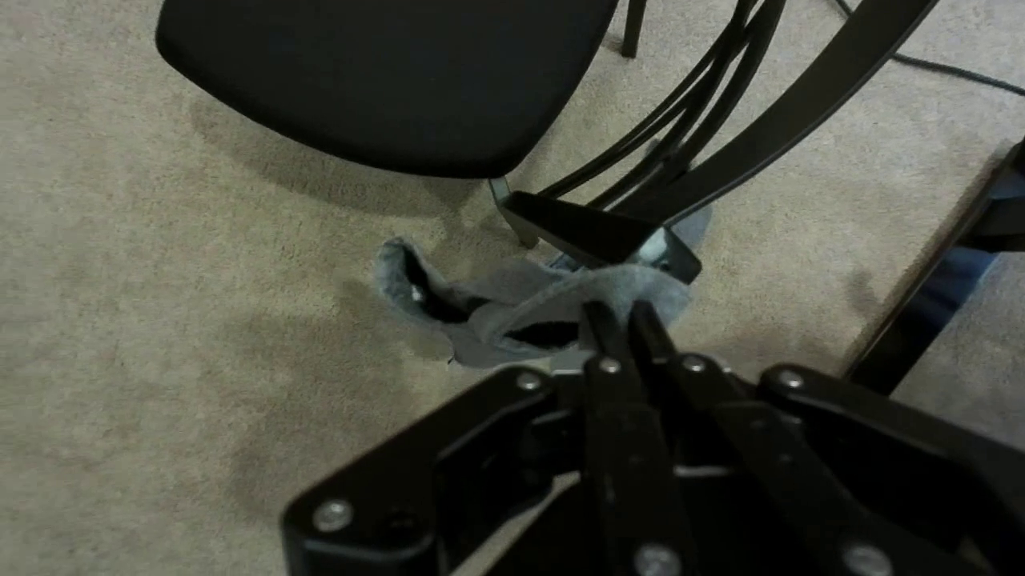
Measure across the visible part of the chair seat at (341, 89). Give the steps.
Physical size: about 40.1 cm
Endpoints: (203, 89), (574, 89)
Size in pixels = 574 - 203 = 371 px
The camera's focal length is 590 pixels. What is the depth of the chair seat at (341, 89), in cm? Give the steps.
Depth = focal length * physical size / size in pixels = 590 * 40.1 / 371 = 63.8 cm
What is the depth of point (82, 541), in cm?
115.4
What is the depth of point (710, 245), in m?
1.093
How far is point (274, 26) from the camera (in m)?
0.607
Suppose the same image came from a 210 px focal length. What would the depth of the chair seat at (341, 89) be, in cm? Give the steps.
Depth = focal length * physical size / size in pixels = 210 * 40.1 / 371 = 22.7 cm
